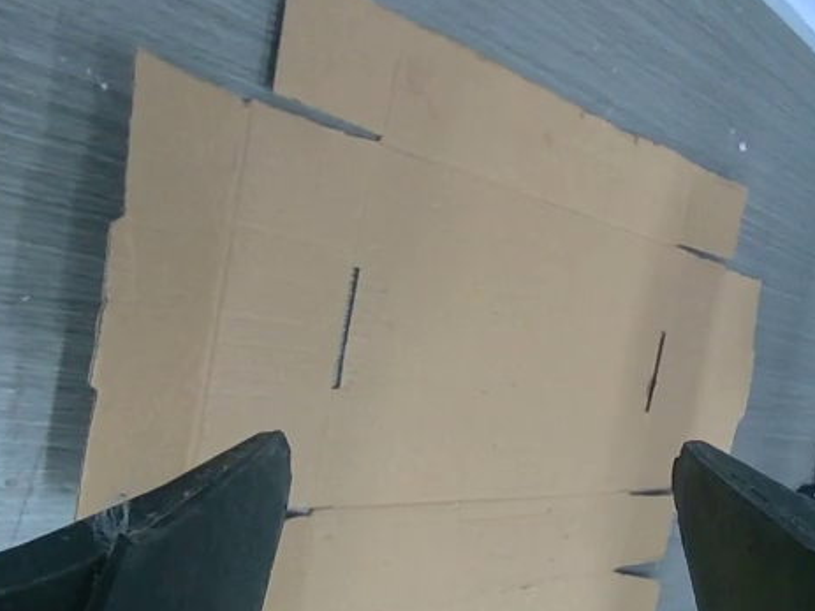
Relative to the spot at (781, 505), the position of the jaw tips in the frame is higher.
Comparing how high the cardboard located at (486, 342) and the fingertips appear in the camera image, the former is higher.
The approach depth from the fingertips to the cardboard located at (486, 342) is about 0.18 metres.
